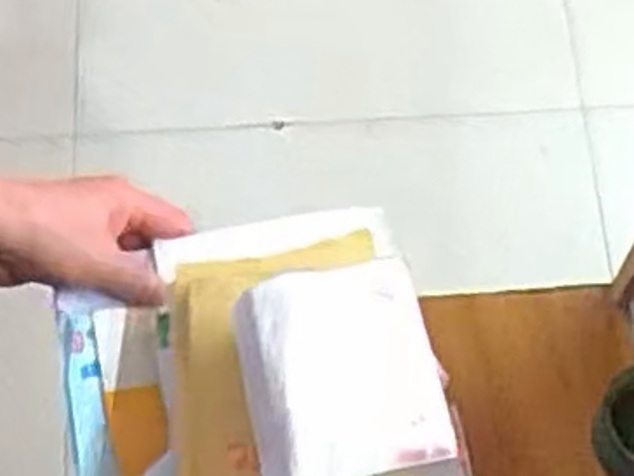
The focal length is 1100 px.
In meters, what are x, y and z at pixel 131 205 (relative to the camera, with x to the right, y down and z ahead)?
(-0.117, -0.020, 0.701)

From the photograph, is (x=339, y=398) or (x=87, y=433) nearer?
(x=339, y=398)

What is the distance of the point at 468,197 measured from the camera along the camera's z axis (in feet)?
5.773

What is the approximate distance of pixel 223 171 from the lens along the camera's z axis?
1814 millimetres

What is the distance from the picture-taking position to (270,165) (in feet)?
5.890

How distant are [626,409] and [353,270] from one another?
0.697ft

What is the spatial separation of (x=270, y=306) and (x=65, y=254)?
12.9 centimetres

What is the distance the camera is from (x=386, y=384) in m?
0.575

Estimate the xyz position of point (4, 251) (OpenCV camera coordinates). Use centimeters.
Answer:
(-17.7, 0.8, 62.6)

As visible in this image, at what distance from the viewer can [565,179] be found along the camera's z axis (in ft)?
5.685

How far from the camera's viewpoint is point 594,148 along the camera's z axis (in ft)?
5.624

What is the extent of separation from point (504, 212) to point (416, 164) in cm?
16.0

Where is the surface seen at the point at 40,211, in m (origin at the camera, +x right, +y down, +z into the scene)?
(-0.157, -0.015, 0.632)

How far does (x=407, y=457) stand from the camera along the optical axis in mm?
561

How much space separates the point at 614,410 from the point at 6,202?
39.1 cm

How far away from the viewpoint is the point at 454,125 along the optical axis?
5.721 feet

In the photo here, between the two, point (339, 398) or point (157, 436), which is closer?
point (339, 398)

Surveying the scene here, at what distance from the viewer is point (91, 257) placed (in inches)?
25.24

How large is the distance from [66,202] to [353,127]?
1137 millimetres

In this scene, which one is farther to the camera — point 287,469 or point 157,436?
point 157,436

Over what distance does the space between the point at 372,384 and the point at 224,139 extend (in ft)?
4.118
